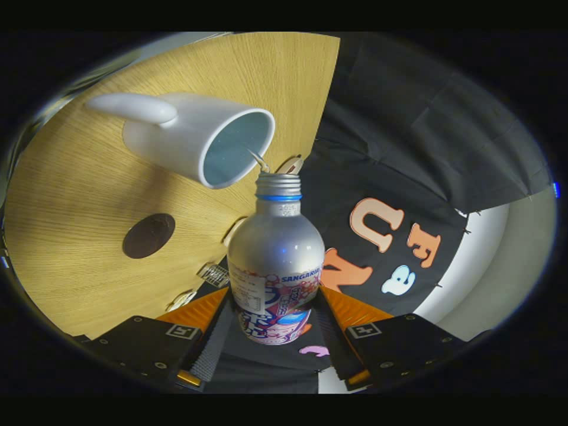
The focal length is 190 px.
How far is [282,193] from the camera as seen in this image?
0.110m

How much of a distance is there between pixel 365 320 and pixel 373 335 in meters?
0.023

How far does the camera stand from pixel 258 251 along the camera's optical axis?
10.4 cm

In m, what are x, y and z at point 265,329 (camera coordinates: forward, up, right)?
(0.120, -0.103, -0.012)

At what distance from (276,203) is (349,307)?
0.296ft

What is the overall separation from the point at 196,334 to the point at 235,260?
0.059m

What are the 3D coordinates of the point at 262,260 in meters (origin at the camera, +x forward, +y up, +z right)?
(0.103, -0.031, -0.012)

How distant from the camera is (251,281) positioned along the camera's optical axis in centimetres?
10.8

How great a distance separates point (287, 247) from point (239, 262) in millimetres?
31

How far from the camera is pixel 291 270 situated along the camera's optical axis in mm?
105

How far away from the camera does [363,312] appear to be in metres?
0.095

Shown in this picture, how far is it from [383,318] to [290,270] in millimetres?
69

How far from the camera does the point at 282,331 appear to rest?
0.123 meters

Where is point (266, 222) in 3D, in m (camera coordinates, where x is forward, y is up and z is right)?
(0.112, -0.006, -0.010)

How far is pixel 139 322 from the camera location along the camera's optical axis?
5.8cm

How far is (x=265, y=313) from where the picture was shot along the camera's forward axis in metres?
0.115

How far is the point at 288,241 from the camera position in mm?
106

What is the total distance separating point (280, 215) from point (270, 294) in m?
0.057
